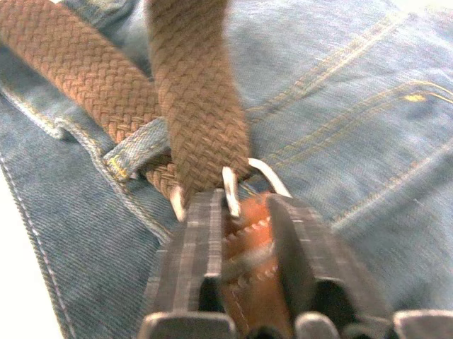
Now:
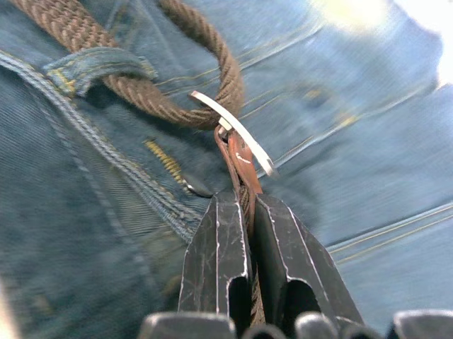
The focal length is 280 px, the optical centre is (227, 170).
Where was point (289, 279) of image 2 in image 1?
on the gripper
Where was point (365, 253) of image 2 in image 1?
out of view
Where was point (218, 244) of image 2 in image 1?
on the gripper
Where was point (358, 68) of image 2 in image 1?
out of view
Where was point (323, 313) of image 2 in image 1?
on the gripper
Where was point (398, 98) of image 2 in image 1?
out of view
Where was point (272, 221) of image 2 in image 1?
on the gripper
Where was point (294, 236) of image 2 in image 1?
on the gripper
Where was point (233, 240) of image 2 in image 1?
on the gripper
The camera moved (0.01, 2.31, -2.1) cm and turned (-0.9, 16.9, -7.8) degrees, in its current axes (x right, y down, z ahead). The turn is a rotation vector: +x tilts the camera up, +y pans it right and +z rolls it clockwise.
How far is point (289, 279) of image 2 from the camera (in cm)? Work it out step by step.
In image 1: it moves with the camera, so can't triangulate
Estimated depth ≈ 5.9 cm
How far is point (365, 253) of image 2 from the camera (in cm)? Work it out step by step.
In image 1: out of view, so can't triangulate
Estimated depth ≈ 16.7 cm
